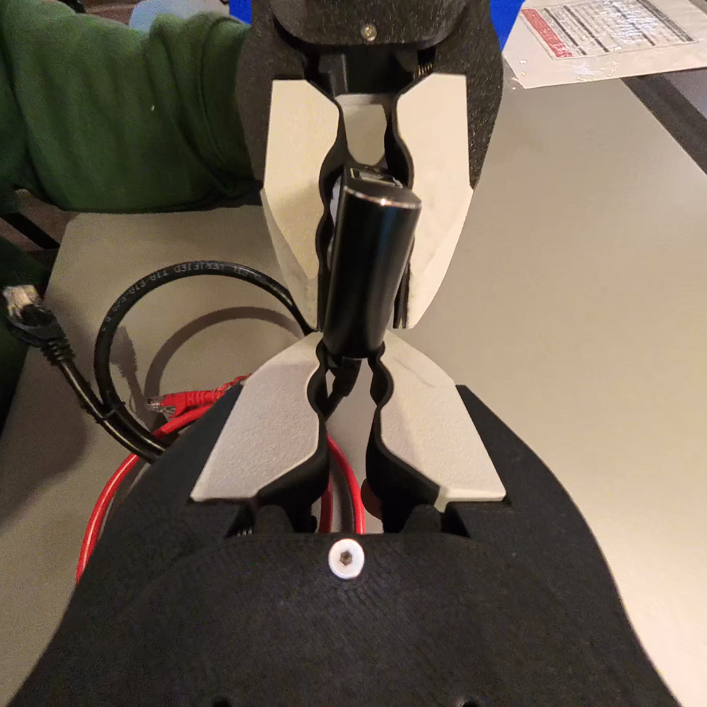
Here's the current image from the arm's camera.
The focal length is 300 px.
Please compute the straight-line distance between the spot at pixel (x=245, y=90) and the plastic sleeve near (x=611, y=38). about 51.2 centimeters
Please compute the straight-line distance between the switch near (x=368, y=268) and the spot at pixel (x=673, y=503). about 22.1 centimeters
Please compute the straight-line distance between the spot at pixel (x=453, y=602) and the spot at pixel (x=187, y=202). about 30.7 centimeters
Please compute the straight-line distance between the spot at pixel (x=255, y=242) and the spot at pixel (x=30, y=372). about 17.9 centimeters
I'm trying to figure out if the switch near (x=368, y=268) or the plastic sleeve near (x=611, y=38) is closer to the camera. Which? the switch
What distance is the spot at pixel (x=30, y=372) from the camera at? about 20.2 centimeters
